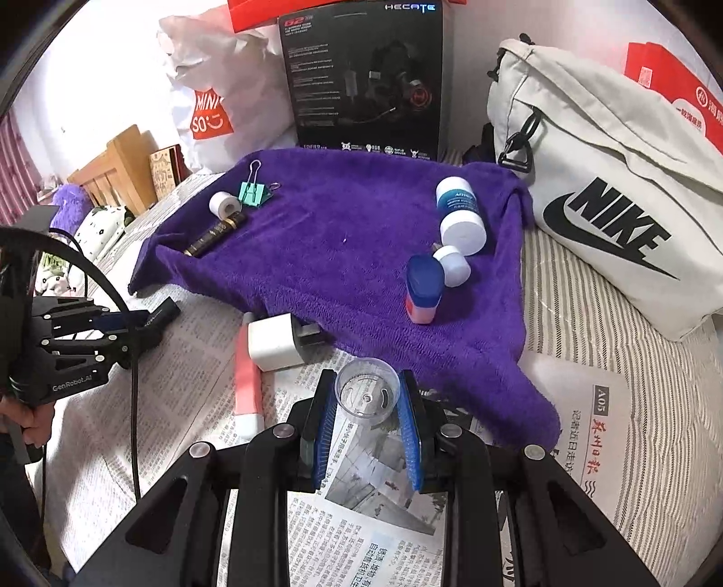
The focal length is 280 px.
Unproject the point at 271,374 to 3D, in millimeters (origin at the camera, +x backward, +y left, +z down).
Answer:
(-167, 62, 42)

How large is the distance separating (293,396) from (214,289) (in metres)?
0.10

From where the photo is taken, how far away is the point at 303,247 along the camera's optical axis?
23.1 cm

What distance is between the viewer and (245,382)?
5.99 inches

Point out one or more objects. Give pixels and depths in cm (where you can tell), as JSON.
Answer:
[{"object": "white charger", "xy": [276, 341], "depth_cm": 15.2}, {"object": "grey Nike bag", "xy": [610, 194]}, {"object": "pink tube", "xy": [248, 379], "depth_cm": 15.3}, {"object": "black headset box", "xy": [366, 77], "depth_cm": 25.0}, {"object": "wooden headboard", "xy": [118, 172]}, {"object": "blue-capped pink jar", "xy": [422, 289], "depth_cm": 15.2}]

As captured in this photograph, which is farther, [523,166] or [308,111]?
[308,111]

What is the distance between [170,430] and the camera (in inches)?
5.54

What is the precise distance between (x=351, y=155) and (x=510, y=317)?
25.0 cm

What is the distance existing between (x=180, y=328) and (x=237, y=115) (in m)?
0.29

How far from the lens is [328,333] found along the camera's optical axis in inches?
6.37

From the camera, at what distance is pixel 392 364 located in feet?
0.50

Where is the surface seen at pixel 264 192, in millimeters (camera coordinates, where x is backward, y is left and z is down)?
(-278, 116, -132)

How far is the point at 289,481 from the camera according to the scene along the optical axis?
6.5cm

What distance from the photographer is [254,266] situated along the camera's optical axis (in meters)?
0.22

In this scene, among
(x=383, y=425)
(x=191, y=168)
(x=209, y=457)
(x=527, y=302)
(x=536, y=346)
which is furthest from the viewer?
(x=191, y=168)

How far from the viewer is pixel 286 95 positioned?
30.3 centimetres

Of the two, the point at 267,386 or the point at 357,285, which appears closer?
the point at 267,386

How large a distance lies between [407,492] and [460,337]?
99 millimetres
